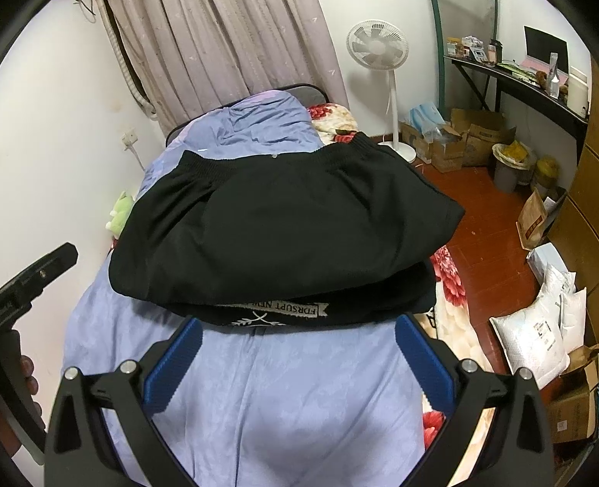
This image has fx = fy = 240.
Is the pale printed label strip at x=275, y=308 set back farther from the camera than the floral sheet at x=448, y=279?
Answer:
No
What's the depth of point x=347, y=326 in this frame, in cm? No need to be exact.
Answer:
That's 33 cm.
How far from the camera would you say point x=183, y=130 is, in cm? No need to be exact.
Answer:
109 cm.
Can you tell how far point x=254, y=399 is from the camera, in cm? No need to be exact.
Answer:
Depth: 29 cm.
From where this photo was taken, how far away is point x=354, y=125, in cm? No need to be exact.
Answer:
Roughly 110 cm from the viewpoint.
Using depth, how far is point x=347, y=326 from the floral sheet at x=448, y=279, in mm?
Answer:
approx 264 mm
